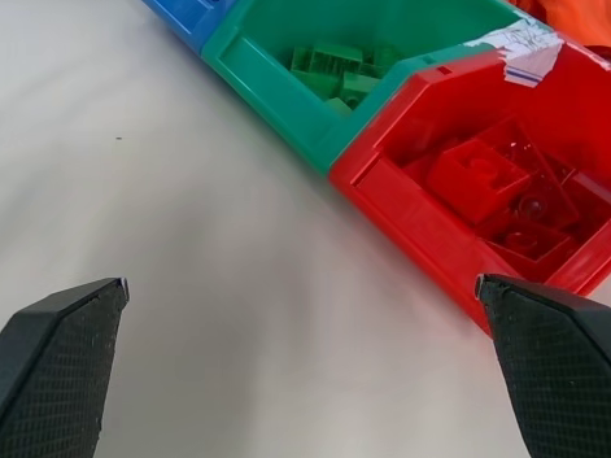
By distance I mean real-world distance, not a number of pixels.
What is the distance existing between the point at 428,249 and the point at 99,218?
0.156 meters

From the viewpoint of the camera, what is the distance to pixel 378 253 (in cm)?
27.1

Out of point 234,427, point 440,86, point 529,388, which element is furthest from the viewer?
point 440,86

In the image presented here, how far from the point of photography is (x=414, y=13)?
36.8 centimetres

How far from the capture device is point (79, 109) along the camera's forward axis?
290mm

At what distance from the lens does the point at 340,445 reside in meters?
0.198

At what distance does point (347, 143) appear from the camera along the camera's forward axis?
251 mm

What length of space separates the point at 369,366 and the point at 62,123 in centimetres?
20.9

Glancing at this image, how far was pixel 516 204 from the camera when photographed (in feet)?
0.883

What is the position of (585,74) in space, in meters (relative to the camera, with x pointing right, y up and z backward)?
(0.165, 0.091, -0.313)

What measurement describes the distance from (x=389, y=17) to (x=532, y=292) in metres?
0.335

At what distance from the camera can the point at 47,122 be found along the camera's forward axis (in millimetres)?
279

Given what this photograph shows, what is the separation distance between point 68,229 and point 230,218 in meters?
0.078

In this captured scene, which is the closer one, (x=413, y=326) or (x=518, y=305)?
(x=518, y=305)

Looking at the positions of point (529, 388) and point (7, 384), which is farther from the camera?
point (529, 388)

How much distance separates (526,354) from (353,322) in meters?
0.157

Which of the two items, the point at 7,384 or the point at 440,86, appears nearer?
the point at 7,384

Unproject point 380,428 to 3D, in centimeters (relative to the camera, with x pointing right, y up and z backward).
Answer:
(3.0, -8.1, -20.6)

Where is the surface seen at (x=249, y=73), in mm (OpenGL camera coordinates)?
(-31, 86, -288)

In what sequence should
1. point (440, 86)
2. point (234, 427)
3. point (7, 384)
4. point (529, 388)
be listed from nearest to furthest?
point (7, 384) < point (529, 388) < point (234, 427) < point (440, 86)

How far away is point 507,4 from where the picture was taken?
1.089ft

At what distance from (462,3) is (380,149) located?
0.162 m

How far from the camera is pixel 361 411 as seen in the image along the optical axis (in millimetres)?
210
